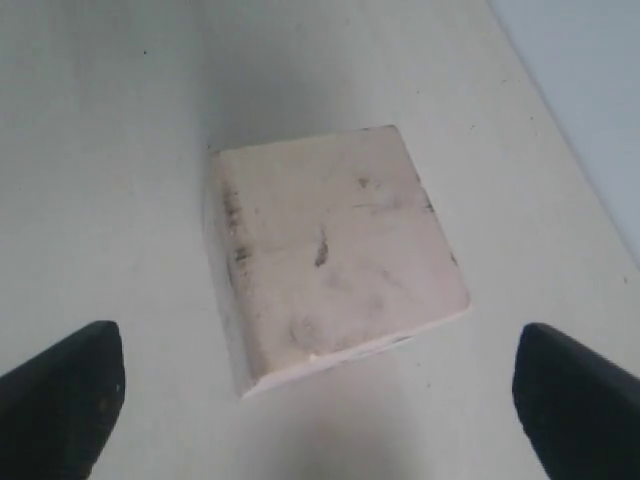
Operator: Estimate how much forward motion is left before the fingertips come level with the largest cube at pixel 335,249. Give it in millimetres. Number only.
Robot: 50
